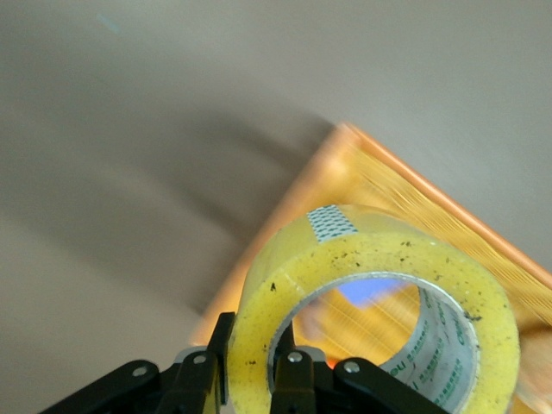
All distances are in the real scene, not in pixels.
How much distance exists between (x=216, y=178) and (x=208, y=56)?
0.435 ft

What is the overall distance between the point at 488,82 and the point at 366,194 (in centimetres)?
16.2

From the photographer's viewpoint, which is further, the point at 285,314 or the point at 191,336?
the point at 191,336

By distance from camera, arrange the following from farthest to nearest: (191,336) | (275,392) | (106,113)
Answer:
(191,336) > (106,113) > (275,392)

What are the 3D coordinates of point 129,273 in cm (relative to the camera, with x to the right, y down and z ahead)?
(-19.0, 8.4, 42.6)

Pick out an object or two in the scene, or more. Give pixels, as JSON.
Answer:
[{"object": "tape", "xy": [379, 302]}]

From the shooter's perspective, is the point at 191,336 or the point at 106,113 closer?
the point at 106,113

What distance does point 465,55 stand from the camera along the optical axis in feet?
1.072

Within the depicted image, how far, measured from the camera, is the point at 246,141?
37.1 centimetres

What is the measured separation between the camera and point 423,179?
0.955 feet

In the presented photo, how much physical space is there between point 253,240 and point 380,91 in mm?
215

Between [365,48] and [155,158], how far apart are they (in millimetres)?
259

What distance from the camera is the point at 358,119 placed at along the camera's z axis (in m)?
0.352

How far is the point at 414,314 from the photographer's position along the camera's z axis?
0.388 meters

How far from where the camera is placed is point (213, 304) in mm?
420

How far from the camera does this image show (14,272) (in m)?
0.447

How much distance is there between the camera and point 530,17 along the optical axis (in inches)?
12.35

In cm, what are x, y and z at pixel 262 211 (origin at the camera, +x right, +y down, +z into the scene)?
(-1.8, 0.4, 38.6)
